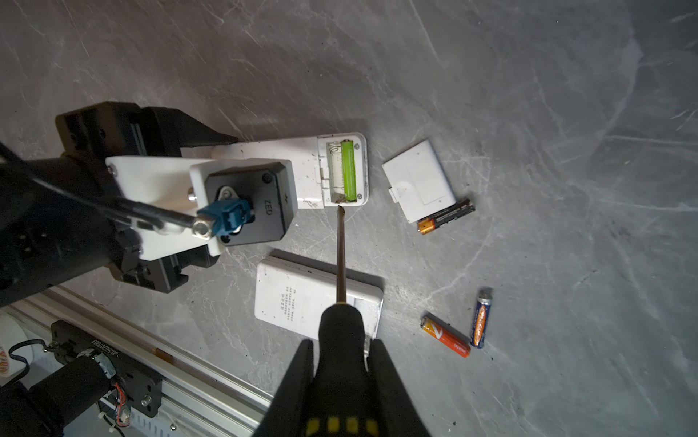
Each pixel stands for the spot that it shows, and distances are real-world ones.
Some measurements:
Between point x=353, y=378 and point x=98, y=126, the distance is 16.7 cm.
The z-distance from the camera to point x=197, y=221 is 8.6 cm.
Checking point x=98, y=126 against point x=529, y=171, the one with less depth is point x=98, y=126.
